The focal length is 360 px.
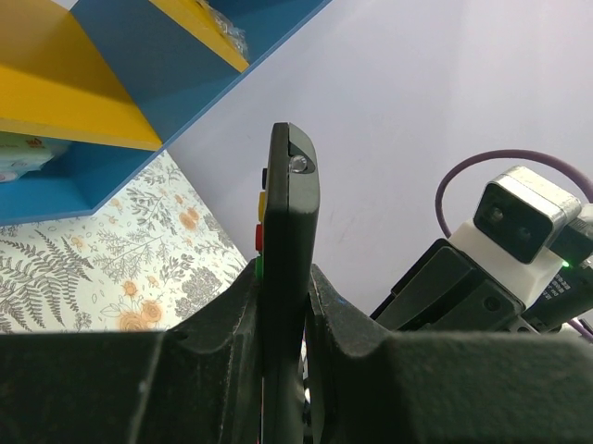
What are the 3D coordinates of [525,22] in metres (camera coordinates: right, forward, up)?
(0.427, 0.649, 0.367)

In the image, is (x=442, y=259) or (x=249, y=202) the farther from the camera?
(x=249, y=202)

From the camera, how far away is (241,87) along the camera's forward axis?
772 mm

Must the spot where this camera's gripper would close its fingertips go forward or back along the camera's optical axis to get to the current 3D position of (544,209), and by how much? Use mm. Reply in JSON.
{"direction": "forward", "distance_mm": 33}

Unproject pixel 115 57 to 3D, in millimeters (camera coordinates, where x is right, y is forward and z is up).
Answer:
(-203, 420, 196)

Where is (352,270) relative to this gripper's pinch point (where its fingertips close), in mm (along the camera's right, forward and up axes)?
(137, 630, -79)

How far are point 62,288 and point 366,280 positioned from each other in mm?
573

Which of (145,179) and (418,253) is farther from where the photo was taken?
(418,253)

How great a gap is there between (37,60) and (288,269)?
1.123 feet

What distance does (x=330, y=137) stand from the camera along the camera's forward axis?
749 mm

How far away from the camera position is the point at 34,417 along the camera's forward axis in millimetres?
29

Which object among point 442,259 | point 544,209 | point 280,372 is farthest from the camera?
point 442,259

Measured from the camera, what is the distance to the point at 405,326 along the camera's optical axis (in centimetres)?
20.2

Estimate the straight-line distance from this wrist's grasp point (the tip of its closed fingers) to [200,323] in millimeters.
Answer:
69

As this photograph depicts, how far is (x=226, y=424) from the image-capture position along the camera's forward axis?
0.209 ft

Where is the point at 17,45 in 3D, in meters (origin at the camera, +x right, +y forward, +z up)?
(-0.225, 0.297, 0.149)

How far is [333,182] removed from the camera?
0.76 m

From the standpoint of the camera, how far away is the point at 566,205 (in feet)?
0.60

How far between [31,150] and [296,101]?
1.701ft

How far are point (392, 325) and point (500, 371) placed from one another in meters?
0.18

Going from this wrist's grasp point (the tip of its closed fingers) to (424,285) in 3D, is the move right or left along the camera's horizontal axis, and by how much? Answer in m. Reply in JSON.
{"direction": "right", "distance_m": 0.080}

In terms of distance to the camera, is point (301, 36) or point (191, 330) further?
point (301, 36)

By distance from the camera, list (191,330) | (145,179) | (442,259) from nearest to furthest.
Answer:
1. (191,330)
2. (442,259)
3. (145,179)

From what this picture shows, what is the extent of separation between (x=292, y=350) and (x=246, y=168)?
2.342 ft

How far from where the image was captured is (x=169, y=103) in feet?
1.35

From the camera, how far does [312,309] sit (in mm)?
93

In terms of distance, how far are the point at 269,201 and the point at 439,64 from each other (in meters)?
0.73
